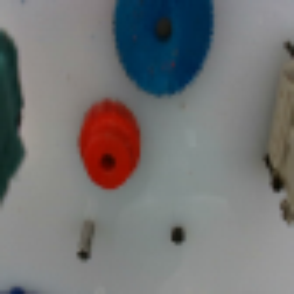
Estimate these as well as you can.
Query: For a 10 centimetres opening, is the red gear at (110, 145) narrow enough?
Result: Yes.
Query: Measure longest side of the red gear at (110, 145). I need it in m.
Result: 0.077 metres.
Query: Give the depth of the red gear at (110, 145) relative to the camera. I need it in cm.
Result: 21.5 centimetres.
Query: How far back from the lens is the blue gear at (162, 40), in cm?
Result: 19.9 centimetres.
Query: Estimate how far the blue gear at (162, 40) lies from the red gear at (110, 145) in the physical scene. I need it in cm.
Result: 9.4 centimetres.
